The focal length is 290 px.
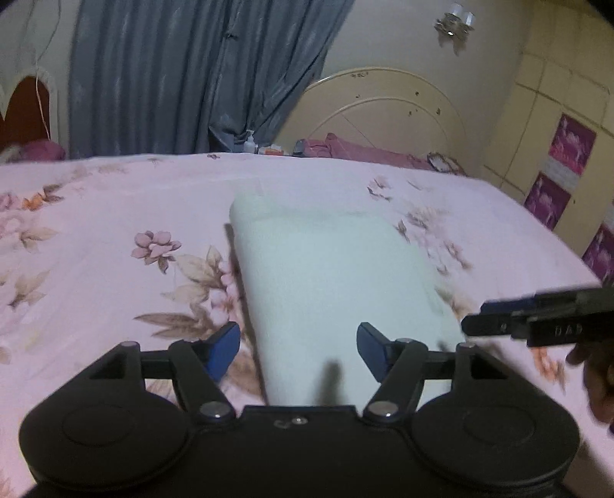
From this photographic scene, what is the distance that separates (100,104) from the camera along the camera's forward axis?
3.217ft

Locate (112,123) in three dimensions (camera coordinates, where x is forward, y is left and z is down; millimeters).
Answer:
(1075, 931, -675)

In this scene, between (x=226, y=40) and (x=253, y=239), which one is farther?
(x=226, y=40)

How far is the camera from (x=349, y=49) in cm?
129.7

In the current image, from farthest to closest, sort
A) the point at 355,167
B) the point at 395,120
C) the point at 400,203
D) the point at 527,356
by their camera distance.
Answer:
the point at 395,120, the point at 355,167, the point at 400,203, the point at 527,356

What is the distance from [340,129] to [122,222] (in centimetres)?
159.4

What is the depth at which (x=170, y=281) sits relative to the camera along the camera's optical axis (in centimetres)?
22.9

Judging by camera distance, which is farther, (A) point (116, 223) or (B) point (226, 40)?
(B) point (226, 40)

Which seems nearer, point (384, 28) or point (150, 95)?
point (150, 95)

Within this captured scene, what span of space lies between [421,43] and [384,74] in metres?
0.414

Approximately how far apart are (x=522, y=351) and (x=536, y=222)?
665 millimetres

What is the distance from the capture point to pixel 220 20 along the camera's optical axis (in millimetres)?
956

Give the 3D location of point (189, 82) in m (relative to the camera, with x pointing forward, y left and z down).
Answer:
(1.112, 0.534, -0.854)

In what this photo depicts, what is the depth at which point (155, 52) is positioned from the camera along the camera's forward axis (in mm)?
954

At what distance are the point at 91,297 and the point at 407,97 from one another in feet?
6.560

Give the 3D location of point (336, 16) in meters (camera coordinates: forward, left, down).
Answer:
(1.118, -0.200, -1.315)

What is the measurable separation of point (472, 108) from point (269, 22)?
5.712ft

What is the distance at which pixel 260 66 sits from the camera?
1209 mm

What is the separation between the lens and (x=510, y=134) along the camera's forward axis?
1905 millimetres

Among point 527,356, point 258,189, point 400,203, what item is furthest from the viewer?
point 400,203

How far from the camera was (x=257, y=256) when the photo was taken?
23.2 cm

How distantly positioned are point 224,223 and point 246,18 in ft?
4.406

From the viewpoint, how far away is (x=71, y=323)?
159 mm
